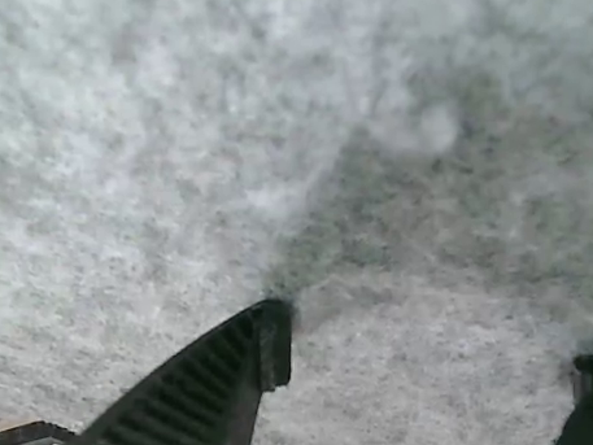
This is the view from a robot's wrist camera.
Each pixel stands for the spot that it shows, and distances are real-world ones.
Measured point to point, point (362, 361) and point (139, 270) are 5.0 centimetres apart.
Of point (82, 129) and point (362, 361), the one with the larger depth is point (362, 361).
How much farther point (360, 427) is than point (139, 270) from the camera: 2.4 centimetres.
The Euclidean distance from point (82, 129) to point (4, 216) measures 3.2 centimetres.
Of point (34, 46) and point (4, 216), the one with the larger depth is point (4, 216).
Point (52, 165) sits 10.5 centimetres from the camera.
